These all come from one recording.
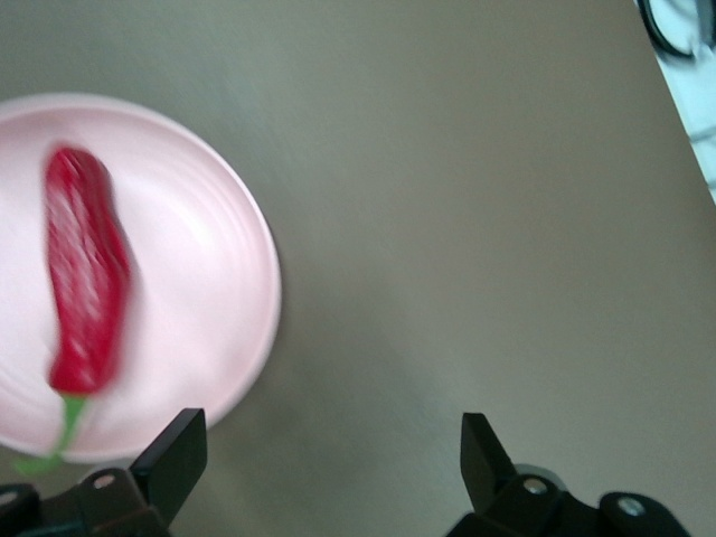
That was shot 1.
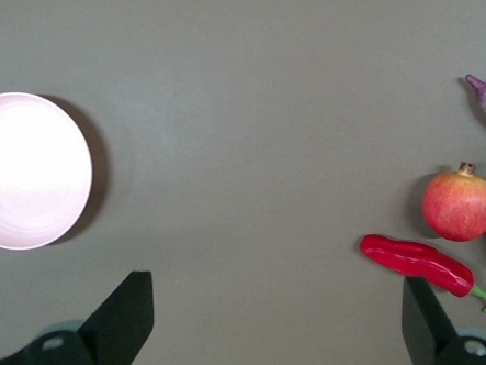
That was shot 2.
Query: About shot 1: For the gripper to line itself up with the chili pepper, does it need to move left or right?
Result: left
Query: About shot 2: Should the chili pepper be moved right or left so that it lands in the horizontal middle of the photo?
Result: left
